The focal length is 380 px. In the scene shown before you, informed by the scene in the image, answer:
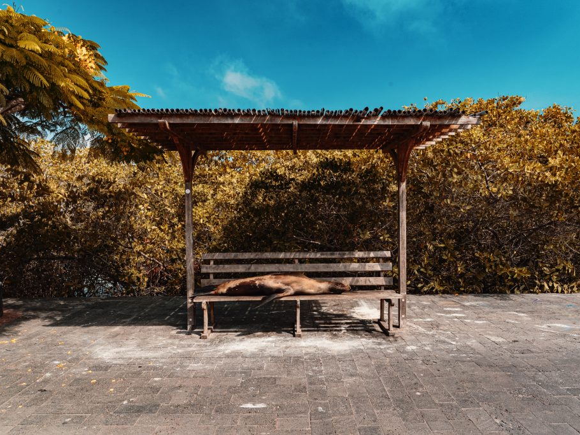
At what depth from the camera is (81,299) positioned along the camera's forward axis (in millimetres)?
7569

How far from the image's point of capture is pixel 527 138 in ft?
25.0

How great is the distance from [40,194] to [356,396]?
752cm

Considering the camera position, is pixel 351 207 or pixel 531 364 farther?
pixel 351 207

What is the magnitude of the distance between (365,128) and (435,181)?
2935 millimetres

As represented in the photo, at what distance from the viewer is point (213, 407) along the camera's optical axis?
10.1 ft

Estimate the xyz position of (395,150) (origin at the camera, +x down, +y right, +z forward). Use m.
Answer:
(-1.01, 1.59, 5.81)

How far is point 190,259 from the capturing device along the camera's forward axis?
5527 mm

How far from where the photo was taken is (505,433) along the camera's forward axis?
267 centimetres

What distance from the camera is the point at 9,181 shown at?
778cm

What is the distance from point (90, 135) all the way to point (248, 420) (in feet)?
14.4

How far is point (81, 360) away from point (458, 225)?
22.2 feet

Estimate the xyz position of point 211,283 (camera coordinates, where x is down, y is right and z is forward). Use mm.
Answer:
(1006, -1191, 5831)

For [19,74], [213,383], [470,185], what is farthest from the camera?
[470,185]

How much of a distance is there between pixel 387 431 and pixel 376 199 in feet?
17.2

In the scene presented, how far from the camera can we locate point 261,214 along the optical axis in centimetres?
767

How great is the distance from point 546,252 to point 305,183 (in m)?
5.10

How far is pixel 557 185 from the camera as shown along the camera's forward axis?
7152 millimetres

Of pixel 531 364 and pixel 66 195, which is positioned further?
pixel 66 195

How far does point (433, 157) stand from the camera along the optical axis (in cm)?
733

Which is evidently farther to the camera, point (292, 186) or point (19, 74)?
point (292, 186)

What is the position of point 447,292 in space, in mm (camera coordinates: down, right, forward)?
(1550, 3245, 7902)

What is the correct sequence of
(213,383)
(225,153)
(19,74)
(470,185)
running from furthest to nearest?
1. (225,153)
2. (470,185)
3. (19,74)
4. (213,383)
